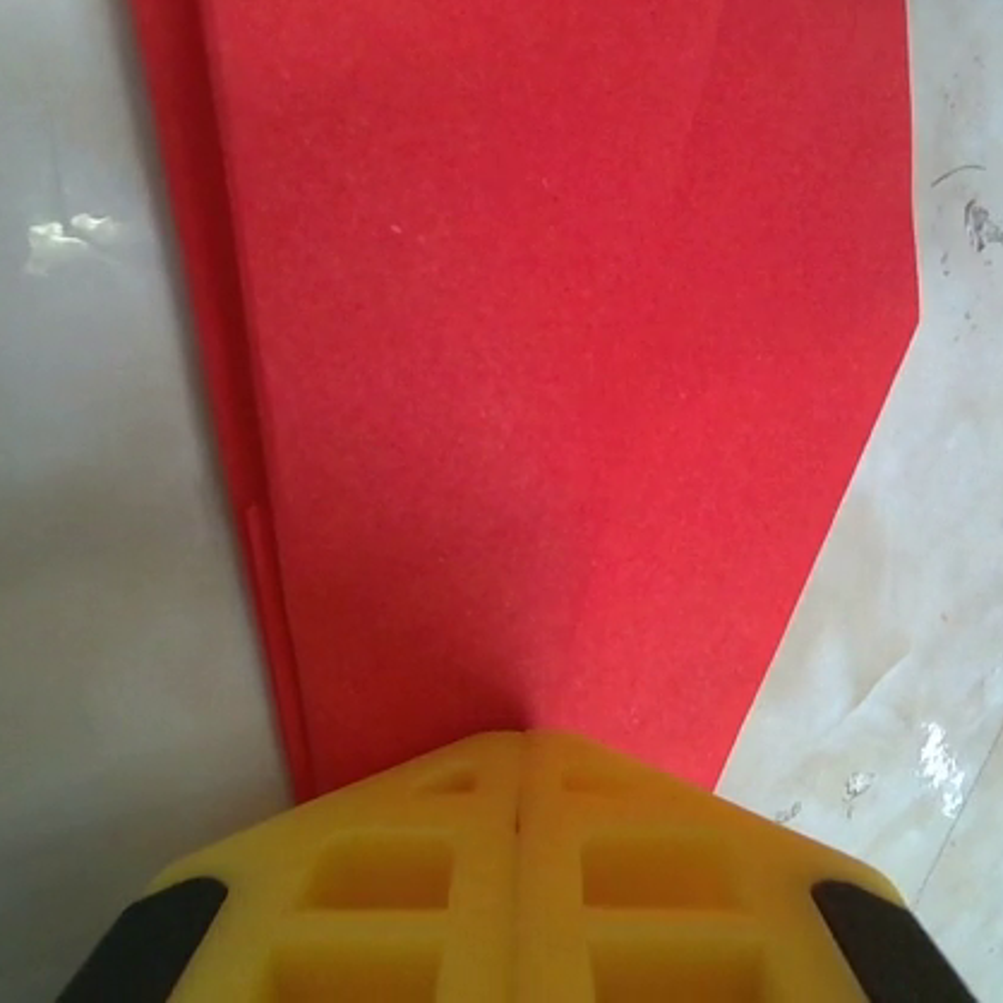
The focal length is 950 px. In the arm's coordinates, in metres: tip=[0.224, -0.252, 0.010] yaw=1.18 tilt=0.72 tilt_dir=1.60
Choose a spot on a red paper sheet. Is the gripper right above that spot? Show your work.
Red paper sheet: at (569, 157)
Where the gripper would land: (509, 774)
Offset right in the picture ≈ 0.005 m
Offset up in the picture ≈ 0.059 m
Picture right, in the arm's axes = (cos(yaw), sin(yaw)) = (cos(1.18), sin(1.18)) = (0.381, 0.925)
Picture up, in the arm's axes = (-sin(yaw), cos(yaw)) = (-0.925, 0.381)
Move = offset right · picture right + offset up · picture up = 0.005 · (0.381, 0.925) + 0.059 · (-0.925, 0.381) = (-0.053, 0.027) m
Target = tip + move = (0.224, -0.252) + (-0.053, 0.027) = (0.171, -0.225) m
Length of the move = √((-0.053)² + 0.027²) = 0.059 m
Lined up (within 0.02 m)? 0.059 ≥ 0.02, so no
